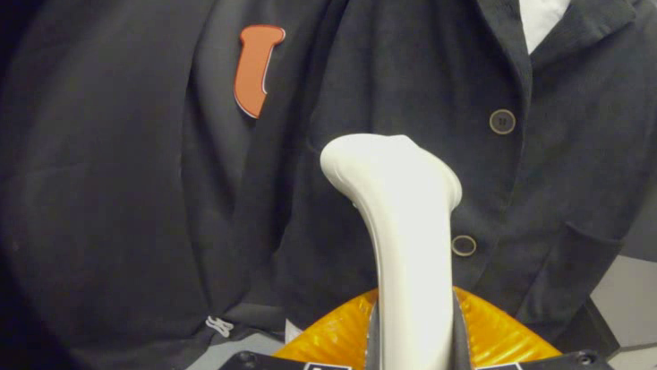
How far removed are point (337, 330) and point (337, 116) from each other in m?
0.180

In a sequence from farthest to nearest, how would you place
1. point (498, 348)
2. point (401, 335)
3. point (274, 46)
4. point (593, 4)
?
point (274, 46) → point (593, 4) → point (401, 335) → point (498, 348)

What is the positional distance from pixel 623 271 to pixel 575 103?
42.7 centimetres

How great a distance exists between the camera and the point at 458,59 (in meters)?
0.188

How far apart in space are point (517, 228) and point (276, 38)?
2.491ft

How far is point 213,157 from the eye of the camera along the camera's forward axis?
2.792 feet

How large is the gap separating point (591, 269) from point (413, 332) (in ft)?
0.795

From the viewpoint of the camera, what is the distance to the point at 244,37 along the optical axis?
0.701 m

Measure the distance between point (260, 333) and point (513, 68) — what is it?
1.531 m

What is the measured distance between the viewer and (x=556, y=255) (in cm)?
19.8

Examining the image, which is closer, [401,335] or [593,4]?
[401,335]

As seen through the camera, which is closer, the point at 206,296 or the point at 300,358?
the point at 300,358

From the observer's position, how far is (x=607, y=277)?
0.896ft

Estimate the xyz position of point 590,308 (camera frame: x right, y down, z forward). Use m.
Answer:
(0.319, 0.202, 0.224)

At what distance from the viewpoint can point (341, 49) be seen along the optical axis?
8.72 inches

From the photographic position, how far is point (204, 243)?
95.1 cm

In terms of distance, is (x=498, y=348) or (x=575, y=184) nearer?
(x=498, y=348)

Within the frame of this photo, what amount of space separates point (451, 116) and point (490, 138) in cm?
3.6

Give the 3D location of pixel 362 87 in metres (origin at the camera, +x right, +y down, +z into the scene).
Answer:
(0.024, -0.091, 0.223)

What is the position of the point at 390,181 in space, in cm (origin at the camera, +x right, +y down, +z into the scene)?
(3.0, -0.2, 13.8)

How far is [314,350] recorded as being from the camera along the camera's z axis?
89 millimetres

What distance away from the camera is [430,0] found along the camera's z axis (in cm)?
18.8

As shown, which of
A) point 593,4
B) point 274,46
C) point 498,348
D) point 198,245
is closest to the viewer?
point 498,348
